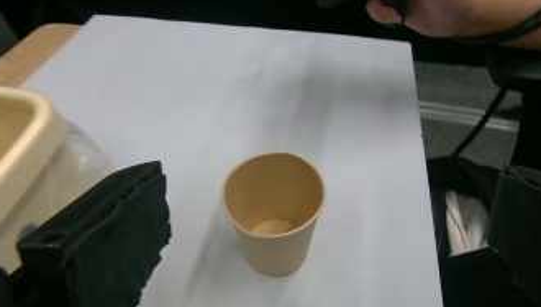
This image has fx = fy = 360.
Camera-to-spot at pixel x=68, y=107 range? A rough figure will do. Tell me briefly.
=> The depth of the spot at pixel x=68, y=107 is 0.44 m.
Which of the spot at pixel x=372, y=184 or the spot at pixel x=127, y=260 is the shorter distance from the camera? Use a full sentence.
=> Between the spot at pixel x=127, y=260 and the spot at pixel x=372, y=184, the nearer to the camera turns out to be the spot at pixel x=127, y=260.
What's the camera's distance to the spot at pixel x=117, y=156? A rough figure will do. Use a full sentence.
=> The photo places the spot at pixel x=117, y=156 at a depth of 0.39 m.
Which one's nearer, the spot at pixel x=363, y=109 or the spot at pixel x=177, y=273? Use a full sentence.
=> Checking the spot at pixel x=363, y=109 against the spot at pixel x=177, y=273, the one with less depth is the spot at pixel x=177, y=273.
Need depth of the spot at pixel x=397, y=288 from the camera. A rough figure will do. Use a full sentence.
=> The camera is separated from the spot at pixel x=397, y=288 by 0.28 m.
